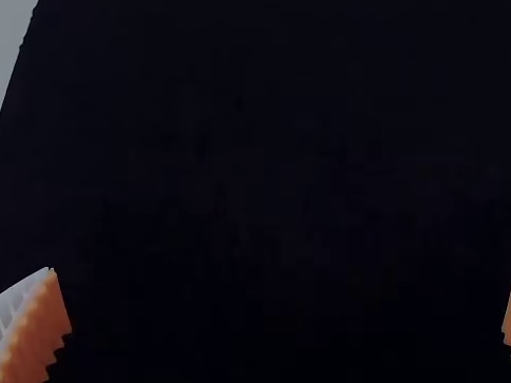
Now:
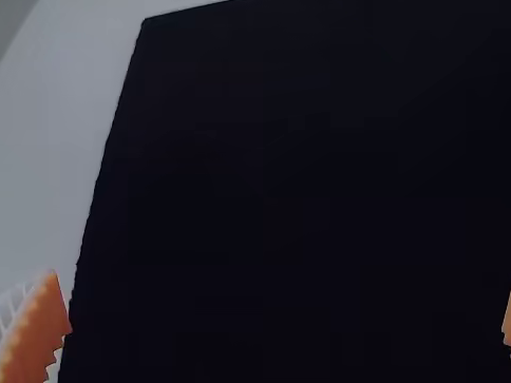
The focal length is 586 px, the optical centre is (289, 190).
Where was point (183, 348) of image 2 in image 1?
[151, 80]
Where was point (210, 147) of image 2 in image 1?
out of view
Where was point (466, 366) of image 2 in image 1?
[508, 91]
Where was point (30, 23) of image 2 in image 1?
out of view
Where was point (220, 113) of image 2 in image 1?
out of view
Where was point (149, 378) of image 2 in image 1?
[106, 118]
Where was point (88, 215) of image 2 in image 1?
out of view
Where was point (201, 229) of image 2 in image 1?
out of view
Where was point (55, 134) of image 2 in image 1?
out of view
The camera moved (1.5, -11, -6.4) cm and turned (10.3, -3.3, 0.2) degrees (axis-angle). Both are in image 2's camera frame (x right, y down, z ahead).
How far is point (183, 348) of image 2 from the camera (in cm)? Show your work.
In image 1: (151, 80)
Lens distortion: too large to triangulate
Estimated depth ~ 37.4 cm
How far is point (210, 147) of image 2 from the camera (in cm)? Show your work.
In image 1: out of view, so can't triangulate
Estimated depth ~ 50.1 cm
